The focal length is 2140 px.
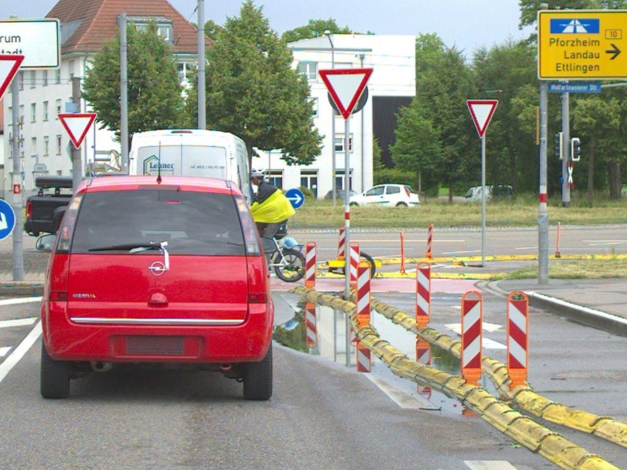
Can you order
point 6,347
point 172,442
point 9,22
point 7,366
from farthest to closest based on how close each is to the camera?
1. point 9,22
2. point 6,347
3. point 7,366
4. point 172,442

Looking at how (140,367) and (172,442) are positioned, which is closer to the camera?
(172,442)

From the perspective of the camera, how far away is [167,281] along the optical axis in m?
14.8

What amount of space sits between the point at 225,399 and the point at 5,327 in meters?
7.87

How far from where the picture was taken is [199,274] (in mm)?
14859

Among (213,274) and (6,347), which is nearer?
(213,274)

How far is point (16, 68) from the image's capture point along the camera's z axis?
2983 centimetres

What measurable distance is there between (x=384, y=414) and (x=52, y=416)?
2250mm

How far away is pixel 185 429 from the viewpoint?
1337 cm

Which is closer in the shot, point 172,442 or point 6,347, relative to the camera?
point 172,442

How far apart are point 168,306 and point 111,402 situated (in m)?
0.80

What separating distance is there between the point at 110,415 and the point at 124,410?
0.30 meters

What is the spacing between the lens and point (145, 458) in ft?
39.0

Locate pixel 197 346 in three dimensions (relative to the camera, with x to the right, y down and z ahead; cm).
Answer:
(-81, 77, 1493)

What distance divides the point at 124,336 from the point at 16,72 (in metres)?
15.5

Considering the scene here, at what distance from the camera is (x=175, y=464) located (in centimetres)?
1163

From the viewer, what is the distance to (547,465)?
1205 cm

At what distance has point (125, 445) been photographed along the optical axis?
41.1ft

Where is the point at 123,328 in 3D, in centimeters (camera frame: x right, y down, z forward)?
(-132, 65, 1482)

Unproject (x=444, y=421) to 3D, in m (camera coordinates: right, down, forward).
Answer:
(0.87, 1.23, 14.19)

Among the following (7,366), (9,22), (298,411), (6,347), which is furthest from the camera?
(9,22)

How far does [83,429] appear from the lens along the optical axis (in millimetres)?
13258

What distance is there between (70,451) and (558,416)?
365 cm
